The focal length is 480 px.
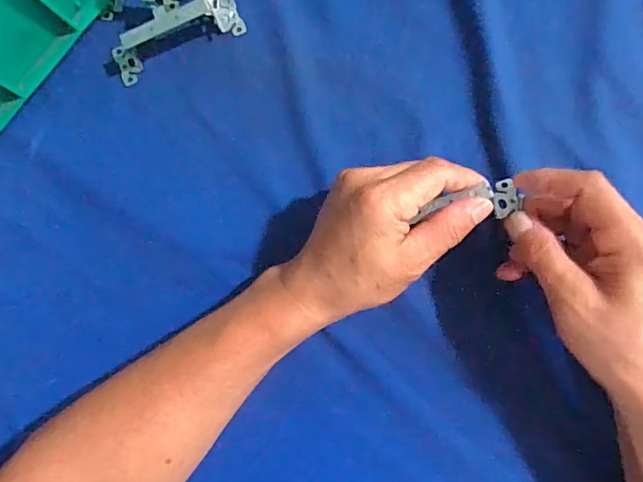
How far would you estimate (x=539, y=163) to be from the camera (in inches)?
13.20

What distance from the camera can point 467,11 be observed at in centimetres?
35.0

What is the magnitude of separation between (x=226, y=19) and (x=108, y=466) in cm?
32.4

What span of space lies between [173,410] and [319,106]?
23.1 cm

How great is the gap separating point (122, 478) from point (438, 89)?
13.18 inches

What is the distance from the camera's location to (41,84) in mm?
378

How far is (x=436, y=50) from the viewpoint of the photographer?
1.167 ft

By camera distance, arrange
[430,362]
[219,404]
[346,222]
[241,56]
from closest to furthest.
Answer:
[346,222]
[219,404]
[430,362]
[241,56]

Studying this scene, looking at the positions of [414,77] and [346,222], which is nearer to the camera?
[346,222]

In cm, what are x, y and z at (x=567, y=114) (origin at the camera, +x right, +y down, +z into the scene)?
(17.9, -9.2, 34.3)

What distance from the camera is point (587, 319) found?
0.261 m

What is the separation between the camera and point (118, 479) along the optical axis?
0.287m

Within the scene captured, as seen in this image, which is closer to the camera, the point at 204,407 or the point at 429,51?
the point at 204,407

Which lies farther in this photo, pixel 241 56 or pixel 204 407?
pixel 241 56

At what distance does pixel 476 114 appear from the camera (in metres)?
0.346

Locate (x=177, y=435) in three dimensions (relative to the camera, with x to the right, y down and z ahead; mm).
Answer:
(-89, 120, 297)

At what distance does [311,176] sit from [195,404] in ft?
0.571

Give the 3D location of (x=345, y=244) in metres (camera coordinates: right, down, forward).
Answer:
(0.014, 0.002, 0.277)

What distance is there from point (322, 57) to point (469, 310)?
0.217 meters

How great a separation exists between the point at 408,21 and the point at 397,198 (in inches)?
6.87

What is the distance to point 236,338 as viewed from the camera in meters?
0.294

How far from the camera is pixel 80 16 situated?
0.372 m

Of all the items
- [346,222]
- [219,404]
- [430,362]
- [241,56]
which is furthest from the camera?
[241,56]
